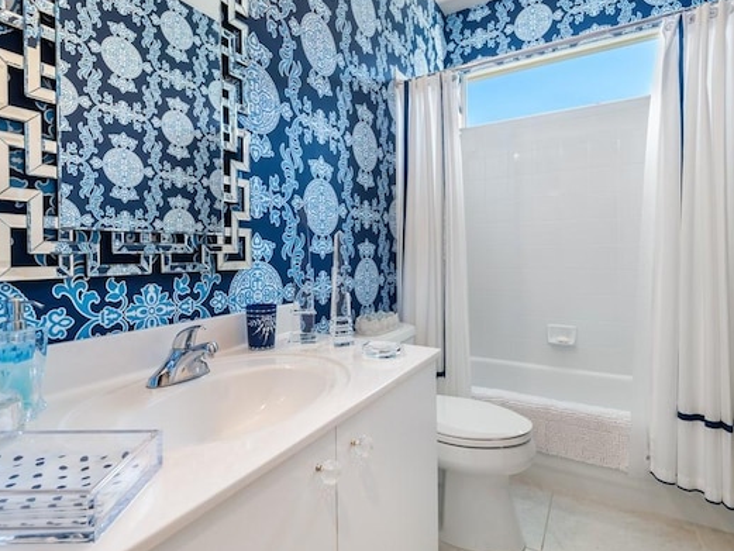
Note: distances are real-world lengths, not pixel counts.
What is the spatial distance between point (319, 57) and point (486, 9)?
172cm

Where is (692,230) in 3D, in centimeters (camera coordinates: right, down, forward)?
(121, -17, 143)

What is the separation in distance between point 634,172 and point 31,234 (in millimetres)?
2664

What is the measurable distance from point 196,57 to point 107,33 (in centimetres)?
23

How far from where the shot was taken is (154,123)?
3.31 feet

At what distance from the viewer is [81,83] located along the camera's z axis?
0.86m

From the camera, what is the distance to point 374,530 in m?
0.88

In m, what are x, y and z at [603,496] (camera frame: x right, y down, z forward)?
(1.04, 0.97, 1.74)

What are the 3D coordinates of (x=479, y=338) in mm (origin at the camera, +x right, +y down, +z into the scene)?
(774, 430, 2700)

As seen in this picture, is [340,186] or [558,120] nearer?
[340,186]

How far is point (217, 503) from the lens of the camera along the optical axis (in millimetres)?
517

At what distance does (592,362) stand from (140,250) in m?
2.44

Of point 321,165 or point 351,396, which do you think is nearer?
point 351,396

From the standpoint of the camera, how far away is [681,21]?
4.83 ft

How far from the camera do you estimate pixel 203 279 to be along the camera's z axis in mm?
1140

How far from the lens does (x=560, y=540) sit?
1517mm

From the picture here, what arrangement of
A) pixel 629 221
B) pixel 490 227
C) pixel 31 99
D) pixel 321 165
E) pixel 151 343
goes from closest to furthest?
1. pixel 31 99
2. pixel 151 343
3. pixel 321 165
4. pixel 629 221
5. pixel 490 227

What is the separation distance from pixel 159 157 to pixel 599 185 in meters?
2.32

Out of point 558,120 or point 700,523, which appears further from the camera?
point 558,120

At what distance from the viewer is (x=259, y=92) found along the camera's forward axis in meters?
1.28

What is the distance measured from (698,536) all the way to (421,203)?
1755mm

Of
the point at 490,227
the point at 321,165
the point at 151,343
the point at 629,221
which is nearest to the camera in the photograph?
the point at 151,343

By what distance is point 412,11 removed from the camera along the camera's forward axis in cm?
224
